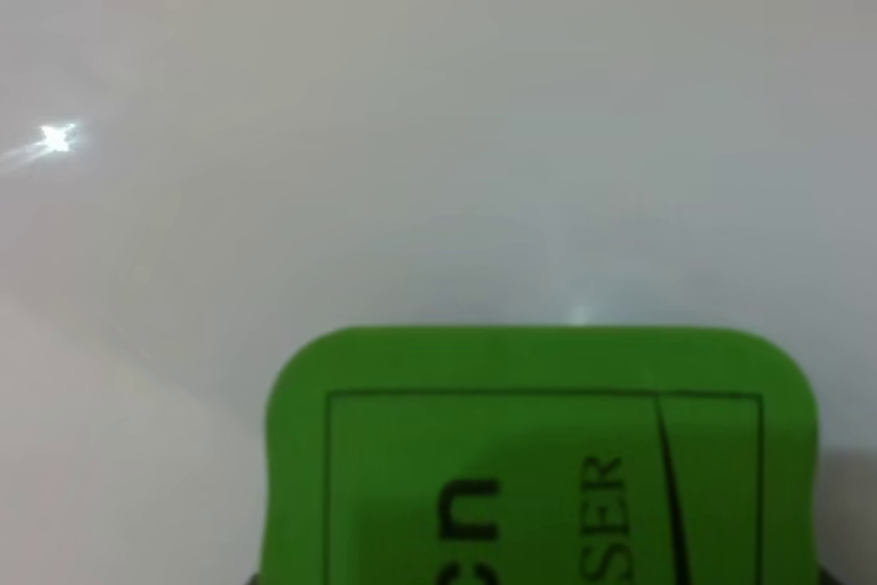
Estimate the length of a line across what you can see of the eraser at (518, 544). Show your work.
Real size ≈ 5.4 cm
Endpoints: (264, 544), (814, 544)
Size in the image = 814 − 264 = 550 px
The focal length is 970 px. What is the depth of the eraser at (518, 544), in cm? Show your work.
Depth = focal length × real size / size in the image = 970 × 5.4 / 550 = 9.5 cm
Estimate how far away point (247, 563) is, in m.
0.14
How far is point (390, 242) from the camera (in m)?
0.13
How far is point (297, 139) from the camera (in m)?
0.13
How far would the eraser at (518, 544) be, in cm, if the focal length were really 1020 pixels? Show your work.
Depth = focal length × real size / size in the image = 1020 × 5.4 / 550 = 10.0 cm
